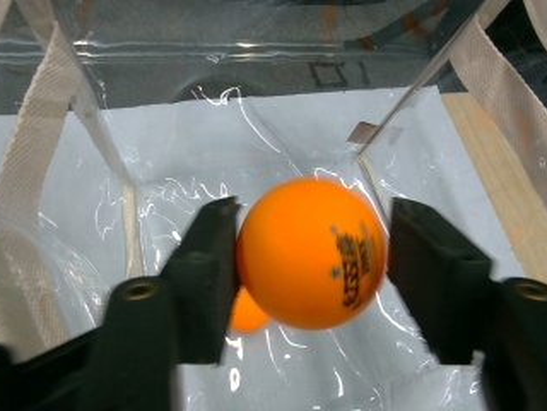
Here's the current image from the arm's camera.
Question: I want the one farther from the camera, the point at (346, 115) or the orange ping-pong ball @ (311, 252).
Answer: I think the point at (346, 115).

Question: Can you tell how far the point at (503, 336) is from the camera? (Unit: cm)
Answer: Around 6.3 centimeters.

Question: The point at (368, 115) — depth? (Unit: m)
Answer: 0.383 meters or so.

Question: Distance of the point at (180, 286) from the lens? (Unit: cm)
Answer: The depth is 7.2 centimeters.

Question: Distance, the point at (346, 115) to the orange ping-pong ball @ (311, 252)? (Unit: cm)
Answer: Just about 32.2 centimeters.

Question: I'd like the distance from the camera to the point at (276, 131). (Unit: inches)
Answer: It's roughly 13.5 inches from the lens.

